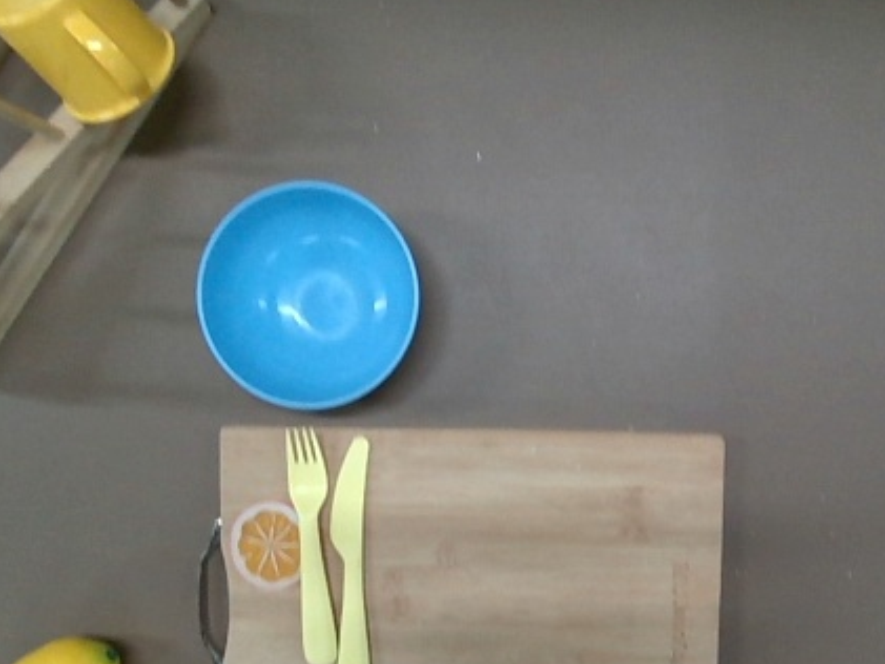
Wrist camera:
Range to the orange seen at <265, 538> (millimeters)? Approximately 533 millimeters.
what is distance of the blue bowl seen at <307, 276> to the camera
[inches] Approximately 20.6 inches.
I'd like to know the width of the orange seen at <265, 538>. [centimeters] Approximately 4.5 centimeters.
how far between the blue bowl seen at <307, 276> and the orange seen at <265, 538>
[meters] Approximately 0.173 meters.
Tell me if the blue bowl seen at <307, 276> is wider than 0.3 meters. No.
